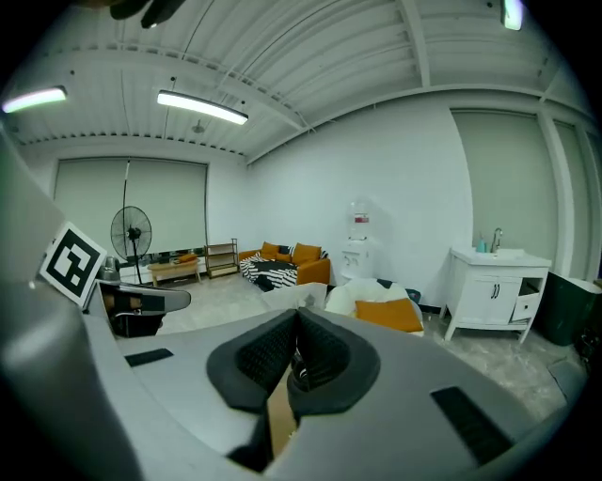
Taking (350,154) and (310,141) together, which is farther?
(310,141)

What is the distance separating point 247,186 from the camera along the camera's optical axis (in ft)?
10.782

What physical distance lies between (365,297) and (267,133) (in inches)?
120.67

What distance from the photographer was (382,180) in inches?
58.64

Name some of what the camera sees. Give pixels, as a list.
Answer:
- standing fan (131, 229)
- white sink cabinet (494, 287)

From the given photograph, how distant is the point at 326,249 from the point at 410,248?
110.6 centimetres

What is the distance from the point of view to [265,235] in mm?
2999

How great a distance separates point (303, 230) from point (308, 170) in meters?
0.988

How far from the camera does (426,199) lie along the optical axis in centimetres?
119.9

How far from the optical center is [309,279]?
175.5 cm

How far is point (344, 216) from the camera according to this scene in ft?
6.071

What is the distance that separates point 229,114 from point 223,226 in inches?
87.86

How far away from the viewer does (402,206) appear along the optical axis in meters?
1.380

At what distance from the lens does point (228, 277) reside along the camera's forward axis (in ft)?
8.613

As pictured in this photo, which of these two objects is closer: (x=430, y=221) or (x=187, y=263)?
(x=430, y=221)

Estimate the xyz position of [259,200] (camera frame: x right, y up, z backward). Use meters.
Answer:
(-0.905, 0.838, -3.048)

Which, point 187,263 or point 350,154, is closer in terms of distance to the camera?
point 350,154

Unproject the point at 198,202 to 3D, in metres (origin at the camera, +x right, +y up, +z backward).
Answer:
(-2.155, 0.763, -2.624)
